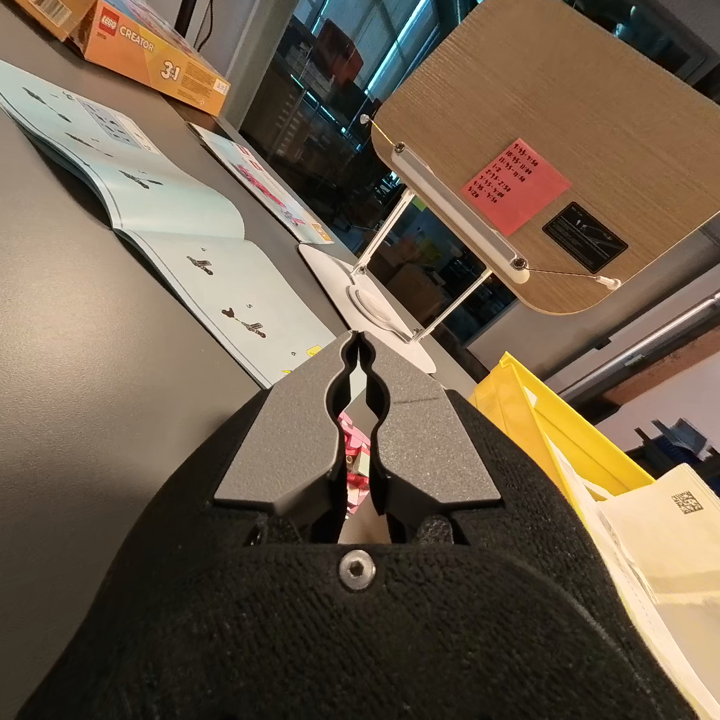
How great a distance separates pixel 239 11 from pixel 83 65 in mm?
3351

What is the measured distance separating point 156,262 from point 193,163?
23.8cm

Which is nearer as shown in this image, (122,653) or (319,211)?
(122,653)

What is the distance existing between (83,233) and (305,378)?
0.190 metres

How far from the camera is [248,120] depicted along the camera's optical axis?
3159mm

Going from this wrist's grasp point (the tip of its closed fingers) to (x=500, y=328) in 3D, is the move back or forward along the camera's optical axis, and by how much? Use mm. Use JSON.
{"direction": "forward", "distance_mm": 3592}

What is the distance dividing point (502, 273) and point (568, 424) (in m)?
0.174

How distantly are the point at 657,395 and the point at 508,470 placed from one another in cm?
485.0

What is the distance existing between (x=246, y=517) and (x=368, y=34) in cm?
576.4

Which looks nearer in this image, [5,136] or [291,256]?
[5,136]

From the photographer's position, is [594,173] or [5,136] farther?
[594,173]

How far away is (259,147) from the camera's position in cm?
327.8

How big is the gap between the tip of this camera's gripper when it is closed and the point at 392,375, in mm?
55

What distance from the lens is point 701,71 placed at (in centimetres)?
182.0

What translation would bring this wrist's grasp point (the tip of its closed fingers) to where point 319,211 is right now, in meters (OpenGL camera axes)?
(-0.492, 1.797, -3.535)

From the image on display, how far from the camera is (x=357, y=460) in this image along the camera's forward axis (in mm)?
165

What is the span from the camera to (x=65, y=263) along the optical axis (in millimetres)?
163

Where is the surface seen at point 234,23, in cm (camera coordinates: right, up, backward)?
(-103.2, 277.9, -249.2)

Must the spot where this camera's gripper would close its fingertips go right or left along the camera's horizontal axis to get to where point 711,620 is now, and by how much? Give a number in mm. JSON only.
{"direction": "right", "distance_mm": 176}

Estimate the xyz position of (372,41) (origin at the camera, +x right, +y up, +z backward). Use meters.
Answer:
(0.169, 4.279, -4.062)

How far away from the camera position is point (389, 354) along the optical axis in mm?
114

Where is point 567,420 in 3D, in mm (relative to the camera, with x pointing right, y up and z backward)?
(218, -63, -317)

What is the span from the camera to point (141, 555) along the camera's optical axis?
56 mm

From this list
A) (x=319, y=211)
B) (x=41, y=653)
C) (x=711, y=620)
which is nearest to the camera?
(x=41, y=653)

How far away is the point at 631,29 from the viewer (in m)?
2.423

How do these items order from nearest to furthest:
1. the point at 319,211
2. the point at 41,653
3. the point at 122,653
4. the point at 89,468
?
the point at 122,653, the point at 41,653, the point at 89,468, the point at 319,211

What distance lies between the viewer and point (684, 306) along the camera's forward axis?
305.5cm
